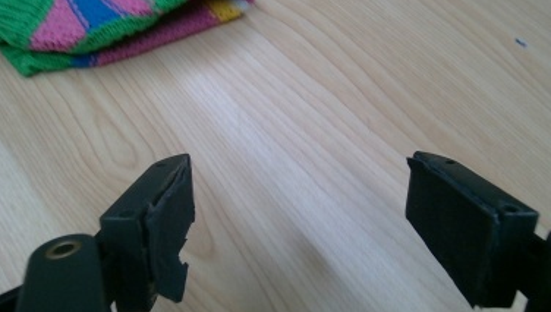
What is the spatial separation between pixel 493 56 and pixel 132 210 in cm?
24.1

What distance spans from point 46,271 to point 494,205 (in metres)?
0.089

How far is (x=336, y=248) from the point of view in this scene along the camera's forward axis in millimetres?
138

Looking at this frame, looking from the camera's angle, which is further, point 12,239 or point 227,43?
point 227,43

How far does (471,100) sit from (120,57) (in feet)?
0.650

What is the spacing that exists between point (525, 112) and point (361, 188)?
128 millimetres

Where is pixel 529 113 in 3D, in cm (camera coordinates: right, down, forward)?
(15.7, -2.6, 19.5)

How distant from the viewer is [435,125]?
0.177m

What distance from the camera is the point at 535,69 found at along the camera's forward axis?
0.701 ft

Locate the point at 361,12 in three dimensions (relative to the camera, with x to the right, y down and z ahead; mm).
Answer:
(56, -94, 206)

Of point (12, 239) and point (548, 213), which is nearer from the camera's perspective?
point (12, 239)

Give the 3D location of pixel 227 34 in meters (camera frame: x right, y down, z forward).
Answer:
(-0.027, -0.068, 0.177)

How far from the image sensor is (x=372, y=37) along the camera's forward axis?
0.650 feet

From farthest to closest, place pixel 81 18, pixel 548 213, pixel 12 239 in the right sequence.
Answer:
pixel 548 213 → pixel 81 18 → pixel 12 239

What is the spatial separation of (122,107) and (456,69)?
196 mm

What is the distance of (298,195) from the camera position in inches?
5.70

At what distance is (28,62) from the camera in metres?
0.142

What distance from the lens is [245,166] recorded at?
14.6 centimetres

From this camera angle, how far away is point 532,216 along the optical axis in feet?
0.210

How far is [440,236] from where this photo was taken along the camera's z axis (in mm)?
84

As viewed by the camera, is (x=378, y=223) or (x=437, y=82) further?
(x=437, y=82)

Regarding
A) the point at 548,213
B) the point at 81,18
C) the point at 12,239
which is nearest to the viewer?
the point at 12,239

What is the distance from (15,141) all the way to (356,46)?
0.181m
